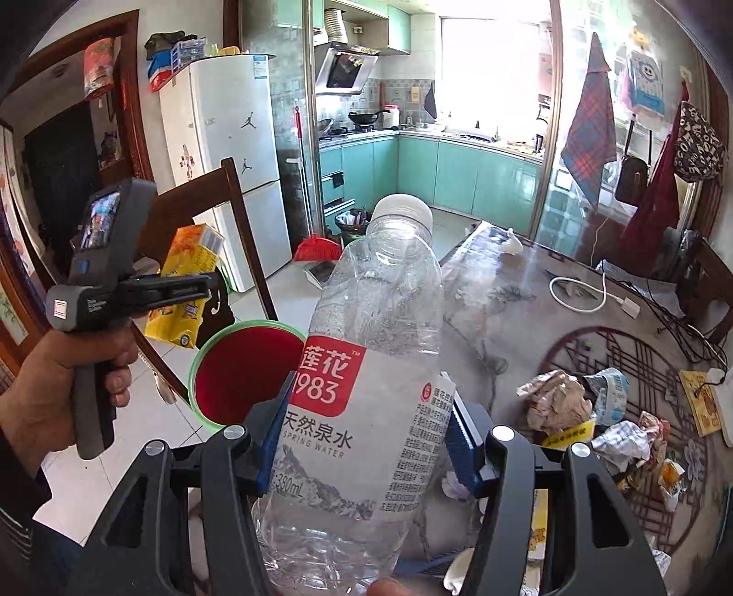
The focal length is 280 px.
Which lies at a shorter distance from the camera: the spot at (271, 152) or the spot at (475, 194)? -> spot at (271, 152)
Which object lies further away from the lens, the spot at (208, 190) or the spot at (532, 296)? -> spot at (208, 190)
How far into the scene is the spot at (472, 483), counting from the camera in m? Leave out the unit. -> 0.066
Find the distance between the spot at (363, 412) and the camera. In m, please. Leave out the unit. -> 0.082
Depth estimate for the spot at (352, 389), please. In m, please. Leave out the unit. -> 0.084
